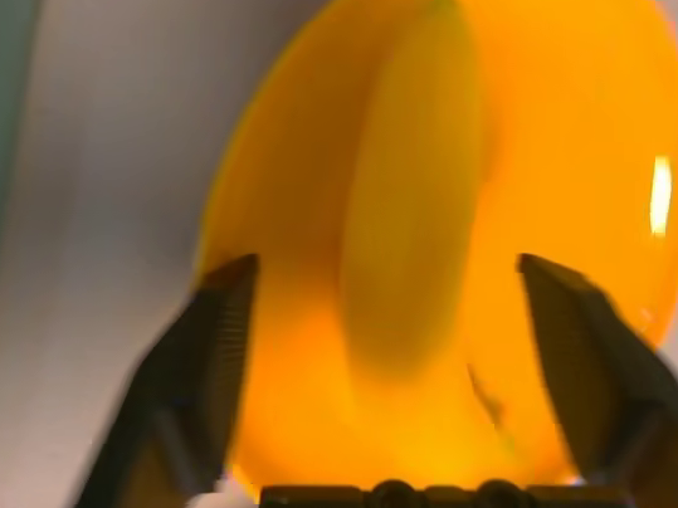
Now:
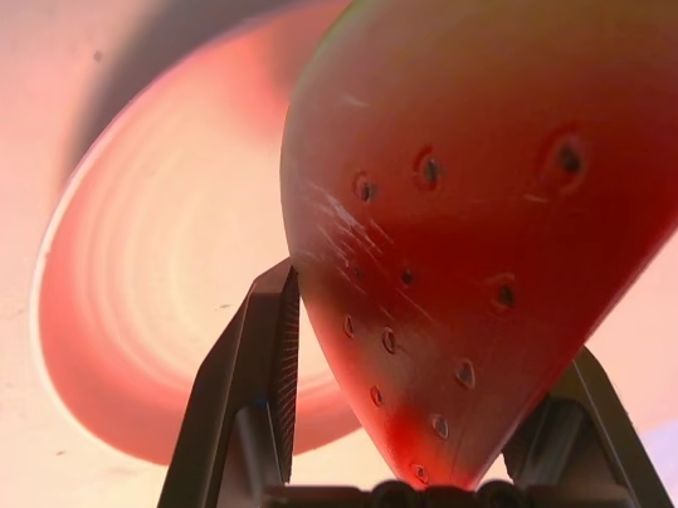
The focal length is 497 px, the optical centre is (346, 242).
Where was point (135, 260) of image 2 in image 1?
out of view
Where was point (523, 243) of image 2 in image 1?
moved
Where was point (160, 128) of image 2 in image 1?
out of view
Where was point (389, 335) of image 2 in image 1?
moved
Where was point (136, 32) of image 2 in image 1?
out of view
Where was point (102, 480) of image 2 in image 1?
out of view
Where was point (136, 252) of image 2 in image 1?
out of view
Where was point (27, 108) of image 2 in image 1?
out of view
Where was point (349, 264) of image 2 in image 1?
moved
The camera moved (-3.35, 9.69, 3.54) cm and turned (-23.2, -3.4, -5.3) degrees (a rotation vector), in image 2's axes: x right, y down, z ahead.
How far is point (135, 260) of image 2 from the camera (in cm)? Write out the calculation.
In image 1: out of view, so can't triangulate
Depth ≈ 15.9 cm
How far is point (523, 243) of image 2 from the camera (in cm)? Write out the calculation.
In image 1: it moved, so can't triangulate
Depth ≈ 6.3 cm
